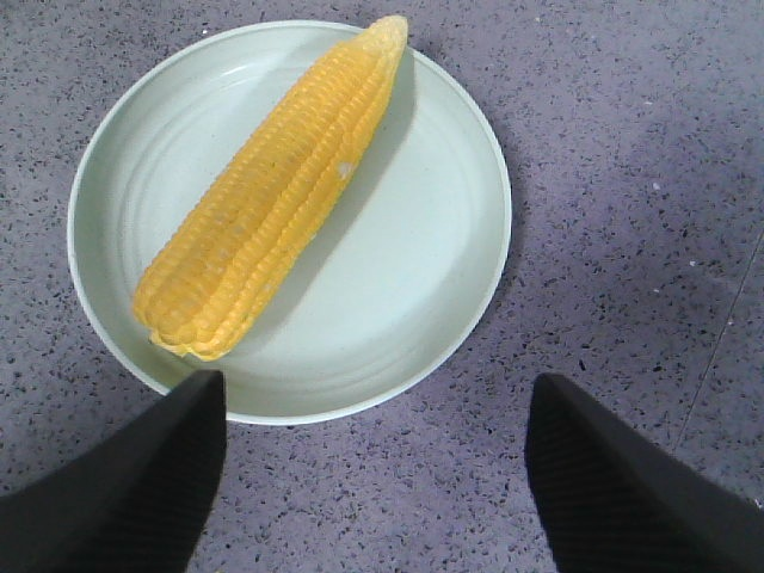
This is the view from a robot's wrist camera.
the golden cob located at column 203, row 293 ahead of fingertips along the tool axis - 106 mm
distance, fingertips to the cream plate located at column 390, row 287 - 153 mm
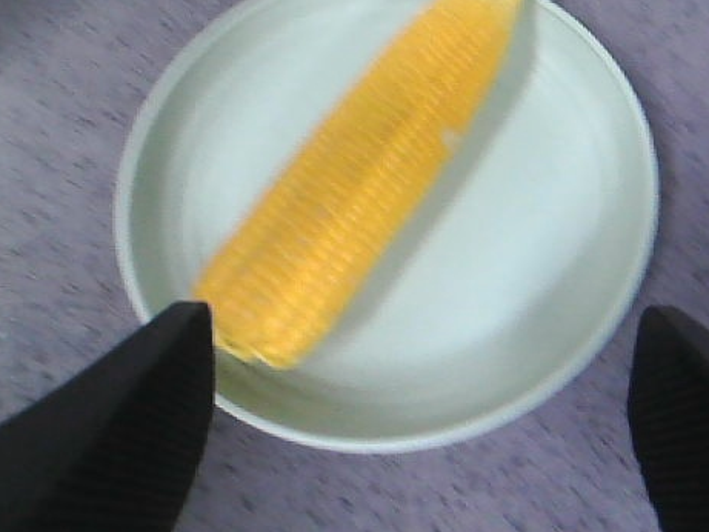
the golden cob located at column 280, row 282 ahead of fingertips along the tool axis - 110 mm
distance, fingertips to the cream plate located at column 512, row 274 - 167 mm
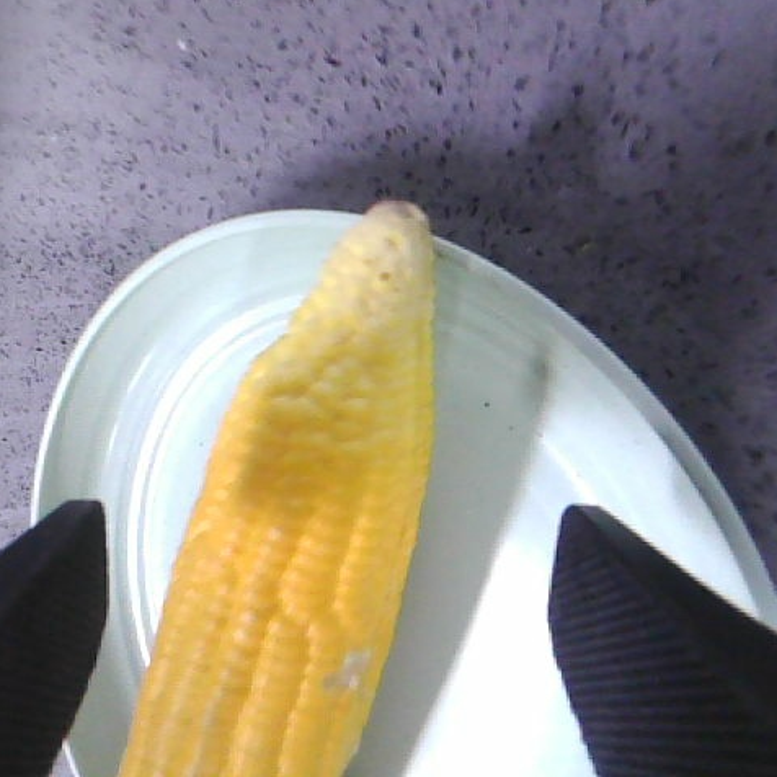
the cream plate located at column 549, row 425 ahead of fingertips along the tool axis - 34 mm
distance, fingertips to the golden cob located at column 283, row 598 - 24 mm
